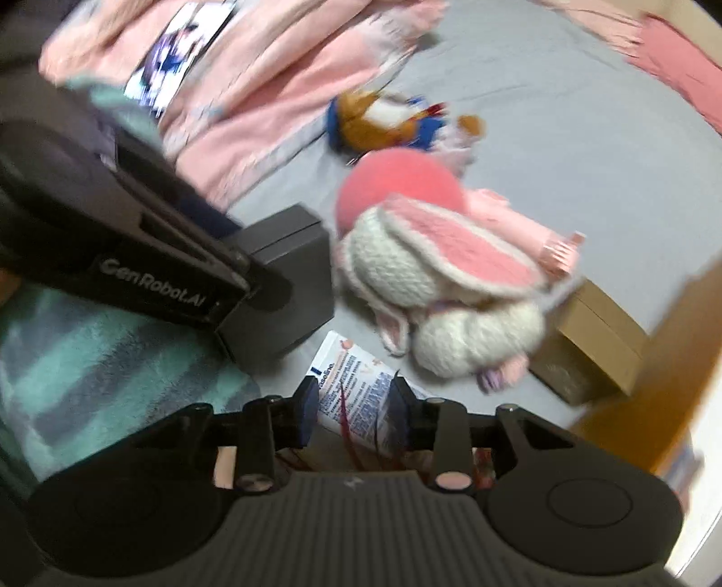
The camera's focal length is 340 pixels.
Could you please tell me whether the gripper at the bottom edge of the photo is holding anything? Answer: It doesn't appear to have a firm hold on anything, as its jaws look open.
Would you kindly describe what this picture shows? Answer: A black gripper is seen over a grey cloth surface with a knitted white and pink bunny-like toy, a round pink ball shape, a pink tube, small boxes and a printed card, while another black device marked GenRobot.AI reaches in from the left.
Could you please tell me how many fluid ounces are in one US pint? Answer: There are 16 US fluid ounces in one US pint.
Please identify which of the cream tube at pixel column 357, row 389 and the spot at column 395, row 218 is nearest the camera. Answer: The spot at column 395, row 218.
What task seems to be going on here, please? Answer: Possibly sorting or tidying small items
